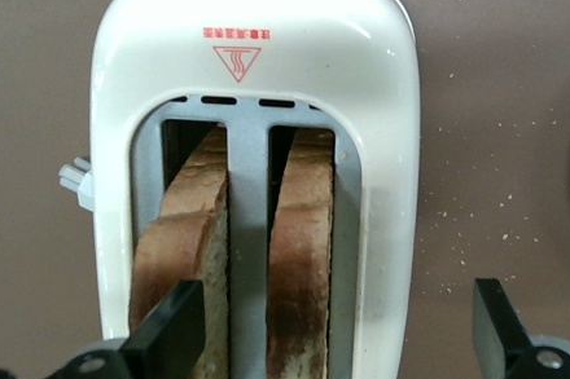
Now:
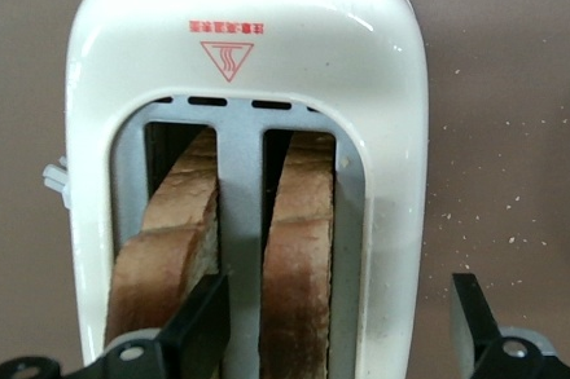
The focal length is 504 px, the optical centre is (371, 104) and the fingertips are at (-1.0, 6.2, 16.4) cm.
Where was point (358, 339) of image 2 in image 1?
[355, 319]
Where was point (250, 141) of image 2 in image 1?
[257, 137]
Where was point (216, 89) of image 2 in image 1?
[227, 89]
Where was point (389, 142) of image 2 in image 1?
[383, 138]
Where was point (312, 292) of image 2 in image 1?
[313, 268]
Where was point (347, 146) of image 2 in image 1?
[346, 141]
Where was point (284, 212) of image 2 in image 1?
[288, 199]
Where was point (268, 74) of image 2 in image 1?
[274, 75]
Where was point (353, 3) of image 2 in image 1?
[350, 12]
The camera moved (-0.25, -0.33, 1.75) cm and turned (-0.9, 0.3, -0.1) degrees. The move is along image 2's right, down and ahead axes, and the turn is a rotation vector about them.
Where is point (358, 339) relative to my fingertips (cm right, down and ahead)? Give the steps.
Same point in image 1: (355, 319)
Lens distortion: small
Corrected for the turn = (355, 319) rotated by (0.9, -0.3, 0.1) degrees = (352, 310)
Shift in y = 310 − 339 = -29 px
Pixels from centre = 310 − 104 = 206 px
Depth = (focal length × move down − pixels from centre × move ahead) / shift = (504 × (-0.33) − 206 × 1.75) / (-29) = (-166.32 − 360.5) / (-29) = -526.82 / (-29) = 18.2 cm
Right of the camera = (x − centre x) × depth / focal length = (358 − 371) × 18.2 / 504 = -0.5 cm
Down from the camera = (y − centre y) × depth / focal length = (339 − 104) × 18.2 / 504 = 8.5 cm
From the fingertips = (right, down, depth) − fingertips = (-0.5, 8.5, 18.2) − (-1.0, 6.2, 16.4) = (0.5, 2.3, 1.8) cm
Would closing now pinch that exact spot? no
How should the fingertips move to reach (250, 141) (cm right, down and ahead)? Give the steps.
Same point in image 1: (257, 137)
Lens distortion: small
Corrected for the turn = (257, 137) rotated by (0.9, -0.3, 0.1) degrees = (254, 129)
Shift in y = 129 − 141 = -12 px
Pixels from centre = 129 − 104 = 25 px
Depth = (focal length × move down − pixels from centre × move ahead) / shift = (504 × (-0.33) − 25 × 1.75) / (-12) = (-166.32 − 43.75) / (-12) = -210.07 / (-12) = 17.5 cm
Right of the camera = (x − centre x) × depth / focal length = (250 − 371) × 17.5 / 504 = -4.2 cm
Down from the camera = (y − centre y) × depth / focal length = (141 − 104) × 17.5 / 504 = 1.3 cm
From the fingertips = (right, down, depth) − fingertips = (-4.2, 1.3, 17.5) − (-1.0, 6.2, 16.4) = (-3.2, -4.9, 1.1) cm
Would closing now pinch that exact spot? no
